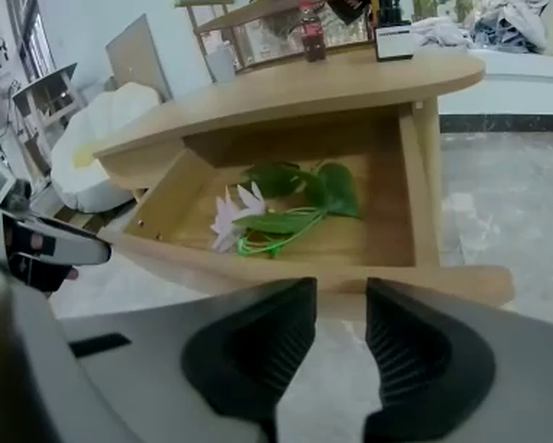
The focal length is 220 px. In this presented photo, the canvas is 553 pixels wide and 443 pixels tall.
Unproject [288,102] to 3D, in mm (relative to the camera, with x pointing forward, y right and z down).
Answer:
(226, 8, -132)

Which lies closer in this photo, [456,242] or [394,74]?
[394,74]

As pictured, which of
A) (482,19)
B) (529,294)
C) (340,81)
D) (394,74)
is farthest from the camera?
(482,19)

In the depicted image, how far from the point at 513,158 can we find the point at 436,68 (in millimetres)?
772

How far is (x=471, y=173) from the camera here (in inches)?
22.47

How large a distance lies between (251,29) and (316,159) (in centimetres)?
112.7

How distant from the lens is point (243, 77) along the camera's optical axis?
1.914ft

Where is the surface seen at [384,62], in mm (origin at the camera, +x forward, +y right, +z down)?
(275, 168, -265)

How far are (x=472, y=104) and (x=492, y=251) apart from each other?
2.307 feet

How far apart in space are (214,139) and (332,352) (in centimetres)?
48.2

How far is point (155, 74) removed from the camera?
49.43 inches

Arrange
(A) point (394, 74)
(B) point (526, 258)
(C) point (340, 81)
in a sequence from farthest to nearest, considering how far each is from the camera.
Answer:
(B) point (526, 258) > (C) point (340, 81) > (A) point (394, 74)

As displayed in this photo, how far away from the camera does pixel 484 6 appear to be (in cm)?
42.6

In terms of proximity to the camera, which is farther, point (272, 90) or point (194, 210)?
point (194, 210)

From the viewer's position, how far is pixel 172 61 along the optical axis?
3.747 feet

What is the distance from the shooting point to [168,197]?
1.084ft

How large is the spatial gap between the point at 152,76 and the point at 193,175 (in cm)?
145.1

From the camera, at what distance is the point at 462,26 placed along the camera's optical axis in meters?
0.564

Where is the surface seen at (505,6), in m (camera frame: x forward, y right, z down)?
(0.296, 0.889, -0.876)

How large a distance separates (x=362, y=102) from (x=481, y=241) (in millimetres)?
539

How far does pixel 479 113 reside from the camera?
2.025ft

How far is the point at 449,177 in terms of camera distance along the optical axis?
605 millimetres
